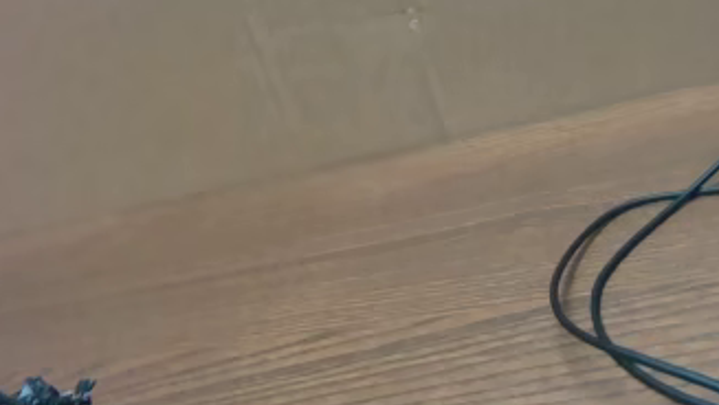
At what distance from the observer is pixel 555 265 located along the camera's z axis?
43.1cm

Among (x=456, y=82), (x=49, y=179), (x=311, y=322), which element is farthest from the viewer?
(x=49, y=179)

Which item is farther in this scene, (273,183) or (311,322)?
(273,183)

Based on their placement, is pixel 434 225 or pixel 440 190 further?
pixel 440 190

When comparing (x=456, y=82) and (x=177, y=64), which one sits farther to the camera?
(x=177, y=64)

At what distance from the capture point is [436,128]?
2.147ft

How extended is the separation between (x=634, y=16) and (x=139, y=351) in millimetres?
456

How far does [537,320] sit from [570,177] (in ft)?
0.524

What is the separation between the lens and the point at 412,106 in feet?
2.133

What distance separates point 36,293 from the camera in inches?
27.36

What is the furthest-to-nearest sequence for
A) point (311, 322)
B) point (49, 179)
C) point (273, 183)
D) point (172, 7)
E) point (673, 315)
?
point (49, 179), point (273, 183), point (172, 7), point (311, 322), point (673, 315)

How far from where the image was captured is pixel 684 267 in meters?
0.383

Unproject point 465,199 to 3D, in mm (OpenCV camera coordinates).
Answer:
(83, -3, 546)

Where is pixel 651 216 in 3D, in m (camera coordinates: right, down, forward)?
(0.186, 0.009, 0.435)

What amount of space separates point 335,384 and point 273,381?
4.4 centimetres

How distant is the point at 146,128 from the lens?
74.6 cm

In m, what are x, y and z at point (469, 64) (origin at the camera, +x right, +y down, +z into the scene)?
(0.098, -0.121, 0.615)

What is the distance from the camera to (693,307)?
356 millimetres

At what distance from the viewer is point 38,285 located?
70.9cm

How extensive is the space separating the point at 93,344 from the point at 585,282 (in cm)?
37.1

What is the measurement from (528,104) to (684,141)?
154 mm

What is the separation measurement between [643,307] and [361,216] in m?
0.264

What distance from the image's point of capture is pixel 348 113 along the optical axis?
0.673 meters
